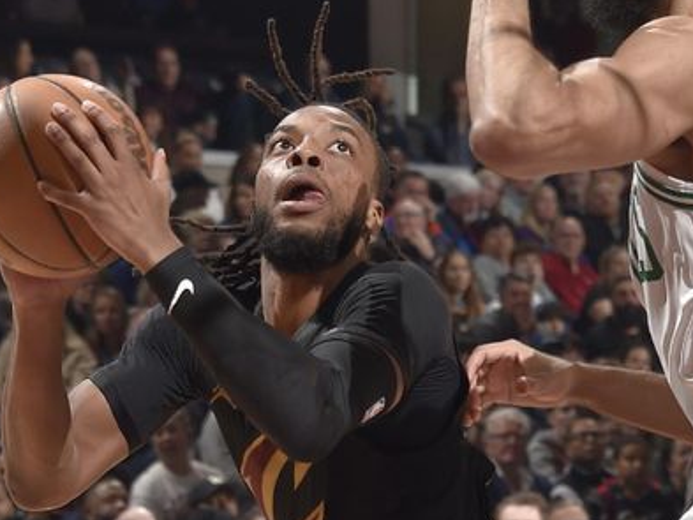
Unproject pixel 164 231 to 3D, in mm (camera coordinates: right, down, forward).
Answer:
(-277, -43, 3558)

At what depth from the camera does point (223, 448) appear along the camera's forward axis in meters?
10.0

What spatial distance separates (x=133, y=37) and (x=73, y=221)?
1256 centimetres

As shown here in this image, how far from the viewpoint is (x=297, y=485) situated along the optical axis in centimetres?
393

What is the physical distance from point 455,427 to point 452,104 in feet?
39.2

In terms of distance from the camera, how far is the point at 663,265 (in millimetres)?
3601

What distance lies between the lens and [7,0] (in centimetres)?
1593

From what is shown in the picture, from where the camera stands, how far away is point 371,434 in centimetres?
391

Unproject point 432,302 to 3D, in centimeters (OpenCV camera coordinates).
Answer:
(15, 7, 395)

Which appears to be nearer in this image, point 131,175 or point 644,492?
point 131,175

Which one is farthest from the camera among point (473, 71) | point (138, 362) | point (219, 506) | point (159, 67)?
point (159, 67)

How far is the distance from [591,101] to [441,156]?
1212 cm

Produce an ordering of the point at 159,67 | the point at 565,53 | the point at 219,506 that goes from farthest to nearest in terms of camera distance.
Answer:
the point at 565,53 > the point at 159,67 > the point at 219,506

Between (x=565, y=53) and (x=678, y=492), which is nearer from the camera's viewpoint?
(x=678, y=492)

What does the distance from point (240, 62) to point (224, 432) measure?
1295 centimetres

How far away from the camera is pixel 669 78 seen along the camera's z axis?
133 inches

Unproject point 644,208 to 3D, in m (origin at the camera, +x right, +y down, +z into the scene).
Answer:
(0.46, -0.08, 3.61)

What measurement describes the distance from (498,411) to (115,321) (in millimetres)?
1782

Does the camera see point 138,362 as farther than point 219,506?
No

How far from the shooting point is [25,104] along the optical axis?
12.3 ft

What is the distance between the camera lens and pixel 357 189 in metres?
4.03

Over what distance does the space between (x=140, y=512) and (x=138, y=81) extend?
6.39m

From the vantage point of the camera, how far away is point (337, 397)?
355 centimetres
